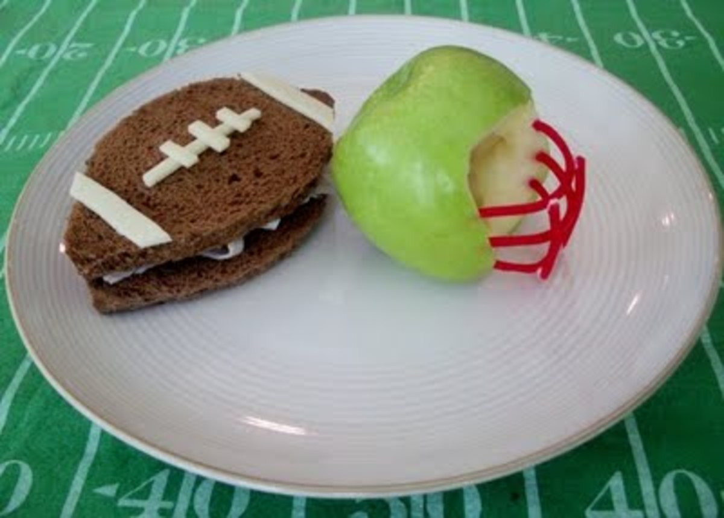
[request] The red icing face mask less wide than 2 centimetres?
[reply] nope
[request] Can you tell whether the apple helmet is broader than 15 centimetres?
[reply] nope
[request] What's the grasp width for the dark brown bread slice at pixel [200, 187], in centimeters?
[reply] around 6.2 centimetres
[request] How far do you reckon the bottom bread slice at pixel [207, 268] is from the white ceramic plate at pixel [376, 322], in centimeters?
[reply] around 6.8 centimetres
[request] What is the real-world size of the white ceramic plate at its longest, in centimeters?
[reply] around 24.6 centimetres
